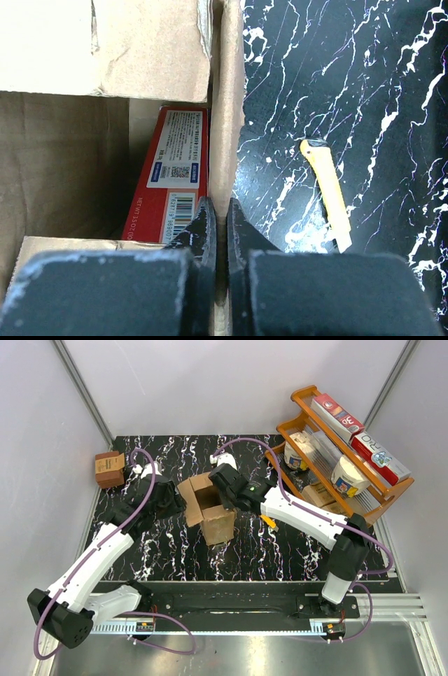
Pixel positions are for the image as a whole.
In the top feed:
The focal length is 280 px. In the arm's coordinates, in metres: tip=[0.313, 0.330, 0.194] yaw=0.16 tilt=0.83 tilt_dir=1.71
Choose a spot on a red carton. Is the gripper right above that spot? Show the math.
Red carton: at (171, 164)
Where the gripper would land: (223, 206)
Gap right in the picture ≈ -0.038 m
Gap up in the picture ≈ 0.022 m
Picture right, in the arm's axes = (cos(yaw), sin(yaw)) = (cos(0.16), sin(0.16)) = (0.987, 0.159)
Picture up, in the arm's axes = (-sin(yaw), cos(yaw)) = (-0.159, 0.987)
Move = gap right × picture right + gap up × picture up = -0.038 × (0.987, 0.159) + 0.022 × (-0.159, 0.987) = (-0.041, 0.016) m
Goal = tip + move = (0.313, 0.330) + (-0.041, 0.016) = (0.272, 0.346) m
Distance to move = √((-0.041)² + 0.016²) = 0.044 m
Lined up (within 0.02 m)? 0.044 ≥ 0.02, so no
